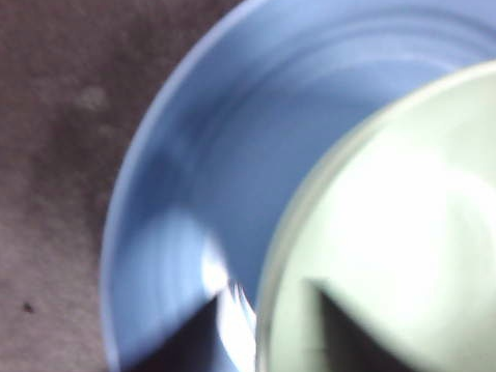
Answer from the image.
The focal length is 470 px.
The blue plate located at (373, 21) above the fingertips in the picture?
Yes.
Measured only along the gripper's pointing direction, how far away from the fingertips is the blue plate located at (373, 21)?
0.067 m.
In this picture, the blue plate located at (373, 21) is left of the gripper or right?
Going by the photo, right.
